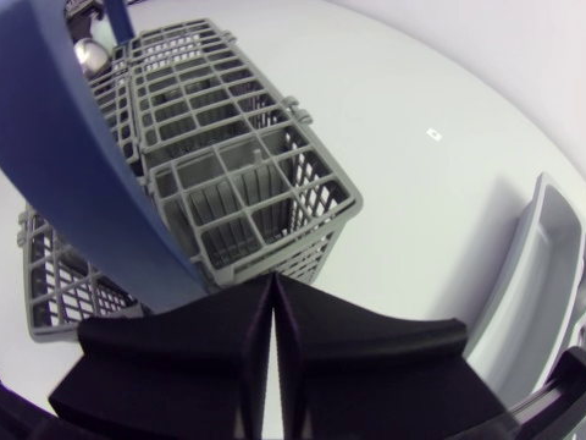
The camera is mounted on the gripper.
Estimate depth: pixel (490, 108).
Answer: 34.7 centimetres
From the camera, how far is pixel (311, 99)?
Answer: 31.1 centimetres
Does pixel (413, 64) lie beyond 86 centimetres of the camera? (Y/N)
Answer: N
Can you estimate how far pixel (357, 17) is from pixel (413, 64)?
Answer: 20.4 centimetres
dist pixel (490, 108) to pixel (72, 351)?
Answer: 62.2 centimetres
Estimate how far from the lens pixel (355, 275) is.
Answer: 21.3 centimetres
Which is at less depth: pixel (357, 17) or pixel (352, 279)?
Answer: pixel (352, 279)
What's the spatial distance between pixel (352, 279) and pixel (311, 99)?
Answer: 21.6 centimetres
